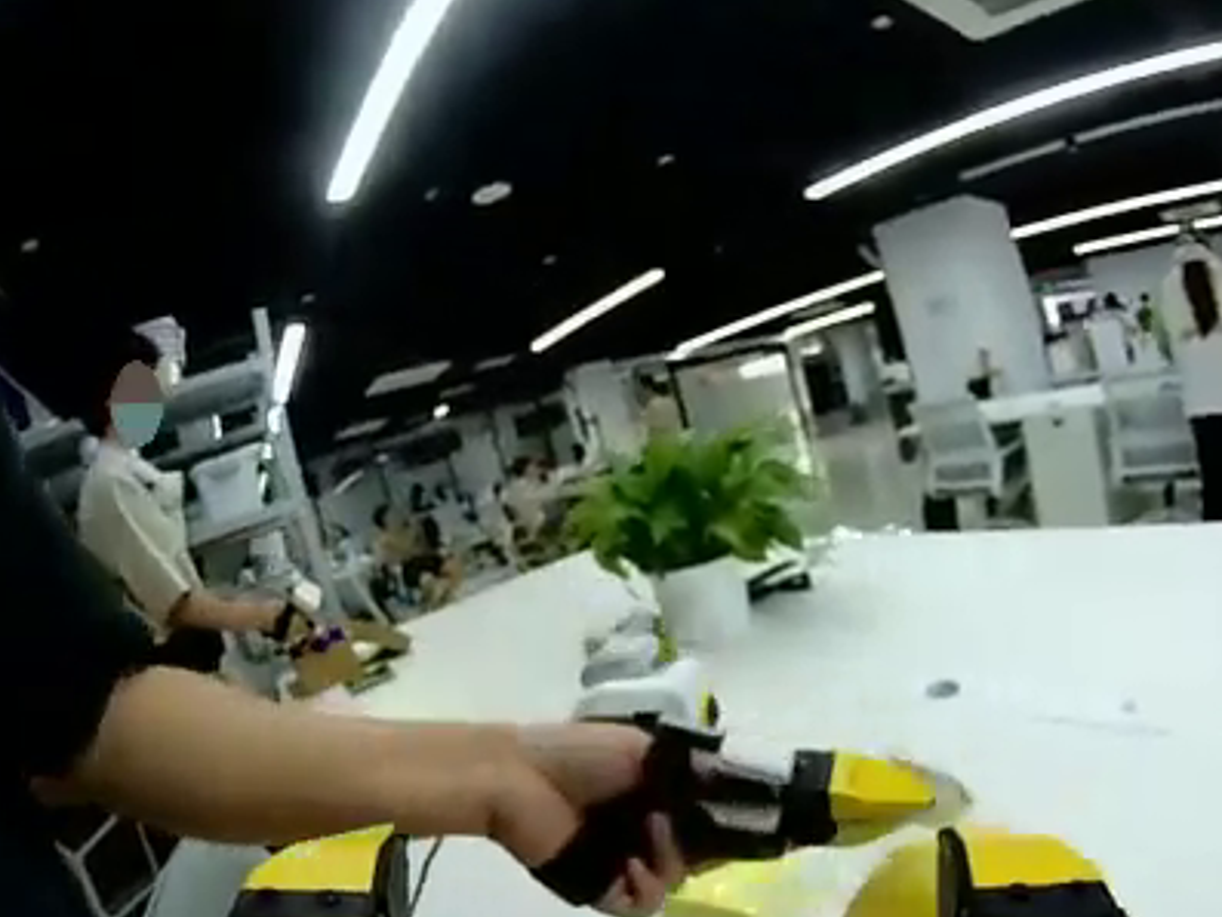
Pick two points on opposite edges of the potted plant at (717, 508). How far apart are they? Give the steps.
Real size ≈ 27.5 cm
Edge pixels: (647, 577), (777, 450)
Size in the image = √((777 - 647)² + (577 - 450)²) = 182 px
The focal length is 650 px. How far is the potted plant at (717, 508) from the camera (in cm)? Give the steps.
Distance from the camera = focal length × real size / size in the image = 650 × 27.5 / 182 = 98.2 cm
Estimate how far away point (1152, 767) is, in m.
0.39
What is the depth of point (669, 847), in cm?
28.1
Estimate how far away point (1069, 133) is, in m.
3.60
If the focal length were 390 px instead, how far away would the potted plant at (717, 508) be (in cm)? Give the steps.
Distance from the camera = focal length × real size / size in the image = 390 × 27.5 / 182 = 58.9 cm
